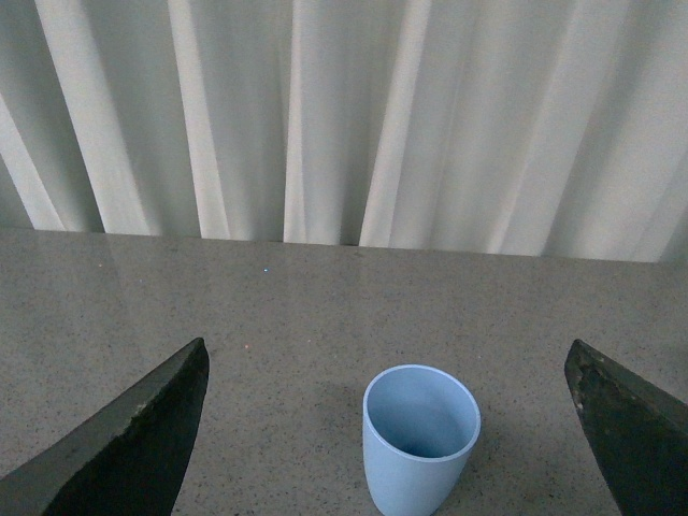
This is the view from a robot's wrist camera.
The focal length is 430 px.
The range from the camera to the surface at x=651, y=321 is 21 inches.
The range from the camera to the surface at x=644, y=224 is 25 inches.
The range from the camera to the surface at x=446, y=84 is 21 inches.
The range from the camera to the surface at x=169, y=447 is 3 inches.
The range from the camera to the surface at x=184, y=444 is 3 inches.
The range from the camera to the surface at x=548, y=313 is 22 inches.
